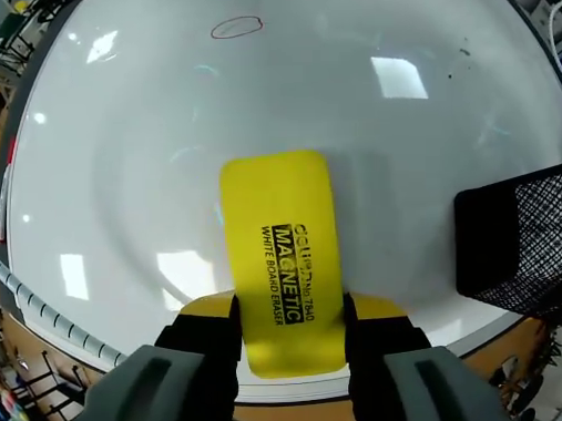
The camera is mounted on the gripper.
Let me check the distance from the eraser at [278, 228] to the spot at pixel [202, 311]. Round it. In the real scene, the eraser at [278, 228] and the spot at pixel [202, 311] are separated by 5 cm, point to point.
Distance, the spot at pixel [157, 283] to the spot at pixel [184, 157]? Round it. The real-world distance between the spot at pixel [157, 283] and the spot at pixel [184, 157] is approximately 8 cm.
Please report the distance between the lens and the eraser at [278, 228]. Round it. The eraser at [278, 228] sits 10 cm from the camera.
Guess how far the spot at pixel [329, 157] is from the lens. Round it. The camera is separated from the spot at pixel [329, 157] by 13 cm.
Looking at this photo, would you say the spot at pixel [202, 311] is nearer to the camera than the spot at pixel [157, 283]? yes
